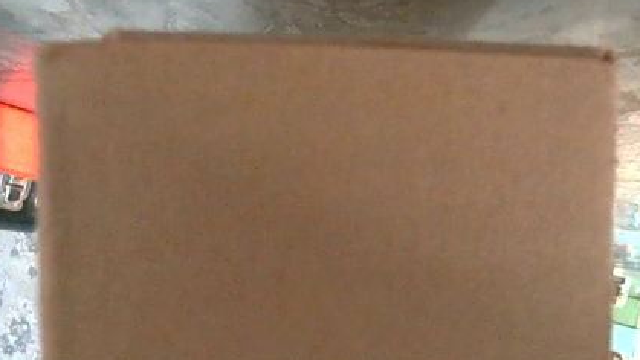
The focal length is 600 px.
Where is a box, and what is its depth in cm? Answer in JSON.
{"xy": [327, 253], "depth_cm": 4.6}
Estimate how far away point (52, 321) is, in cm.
4.4
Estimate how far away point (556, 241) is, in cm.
4.8
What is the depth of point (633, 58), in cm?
7.4
